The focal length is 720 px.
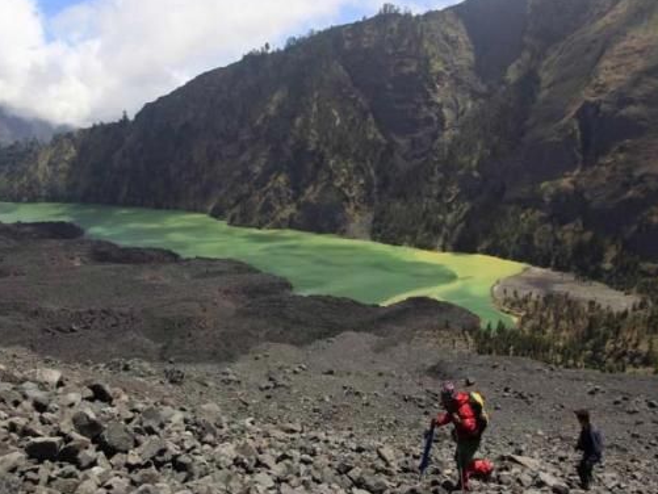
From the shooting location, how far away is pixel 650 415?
3135 cm

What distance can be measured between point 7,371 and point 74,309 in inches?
1511

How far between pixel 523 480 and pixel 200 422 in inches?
292

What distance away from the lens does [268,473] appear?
44.5ft

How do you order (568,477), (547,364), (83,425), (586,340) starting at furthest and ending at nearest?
1. (586,340)
2. (547,364)
3. (568,477)
4. (83,425)

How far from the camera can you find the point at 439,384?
37.3 m

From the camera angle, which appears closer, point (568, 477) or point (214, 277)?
point (568, 477)

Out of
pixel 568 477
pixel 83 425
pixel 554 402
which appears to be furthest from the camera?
pixel 554 402

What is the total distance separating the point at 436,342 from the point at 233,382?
2018cm

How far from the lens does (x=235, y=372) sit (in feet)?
123

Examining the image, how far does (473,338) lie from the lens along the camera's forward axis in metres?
51.9

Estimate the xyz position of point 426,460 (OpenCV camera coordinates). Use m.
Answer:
(2.12, 4.69, 15.95)

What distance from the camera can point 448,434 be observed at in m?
24.0

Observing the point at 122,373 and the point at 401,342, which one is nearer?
the point at 122,373

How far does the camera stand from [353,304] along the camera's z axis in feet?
200

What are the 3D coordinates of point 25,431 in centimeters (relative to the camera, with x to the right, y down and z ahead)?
(-537, 327, 1235)

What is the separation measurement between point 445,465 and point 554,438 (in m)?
11.3

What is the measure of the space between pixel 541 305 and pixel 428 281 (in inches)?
607

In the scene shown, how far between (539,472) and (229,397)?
16191 mm

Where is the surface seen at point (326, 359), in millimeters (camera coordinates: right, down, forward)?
(-186, 6788, 43401)

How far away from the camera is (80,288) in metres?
61.8

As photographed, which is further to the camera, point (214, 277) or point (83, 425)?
point (214, 277)

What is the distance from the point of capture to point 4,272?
6921 cm
